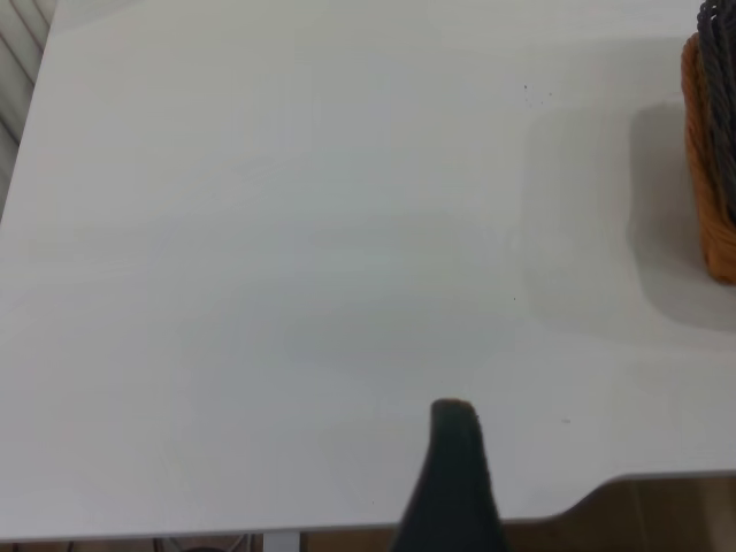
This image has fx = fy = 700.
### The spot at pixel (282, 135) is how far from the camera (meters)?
Roughly 0.593 meters from the viewpoint.

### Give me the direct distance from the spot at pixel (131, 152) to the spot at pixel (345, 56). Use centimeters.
~20.4 centimeters

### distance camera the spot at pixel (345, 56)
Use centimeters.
Its depth is about 63.2 centimeters.

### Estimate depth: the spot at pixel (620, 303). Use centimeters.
50.7 centimeters or so.

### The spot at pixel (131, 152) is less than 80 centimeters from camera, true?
Yes

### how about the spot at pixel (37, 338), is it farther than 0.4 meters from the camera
Yes

